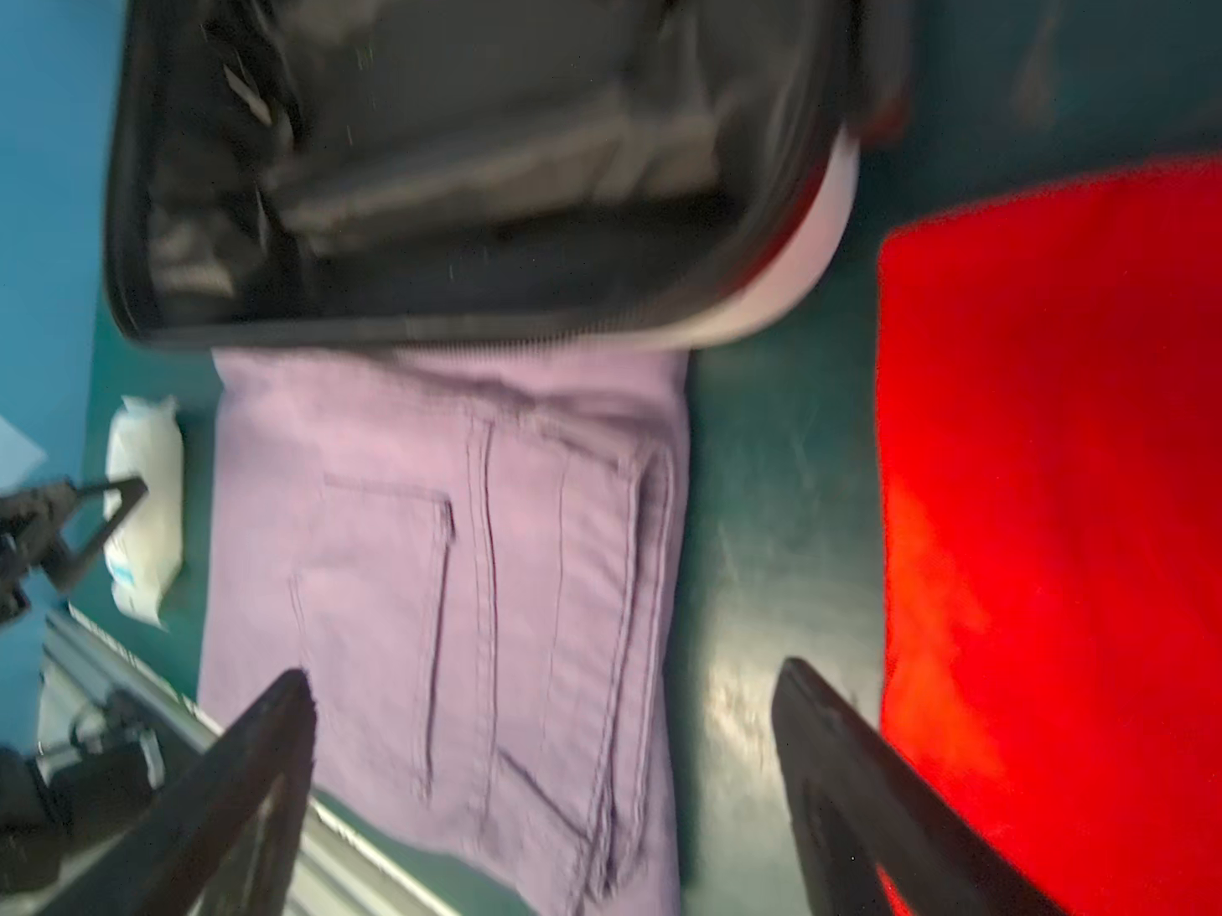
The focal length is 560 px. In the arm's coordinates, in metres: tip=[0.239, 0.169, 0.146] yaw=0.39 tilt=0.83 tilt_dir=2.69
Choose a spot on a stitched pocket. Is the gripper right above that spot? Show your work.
Stitched pocket: at (372, 575)
Going straight down, the gripper lands at: (746, 566)
Error right in the picture ≈ -0.184 m
Error up in the picture ≈ -0.018 m
Picture right, in the arm's axes = (cos(yaw), sin(yaw)) = (cos(0.39), sin(0.39)) = (0.925, 0.380)
Picture up, in the arm's axes = (-sin(yaw), cos(yaw)) = (-0.380, 0.925)
Move = error right × picture right + error up × picture up = -0.184 × (0.925, 0.380) + (-0.018) × (-0.380, 0.925) = (-0.163, -0.087) m
New position = tip + move = (0.239, 0.169) + (-0.163, -0.087) = (0.076, 0.082) m
Distance to move = √((-0.163)² + (-0.087)²) = 0.185 m
Lined up (within 0.02 m)? 0.185 ≥ 0.02, so no
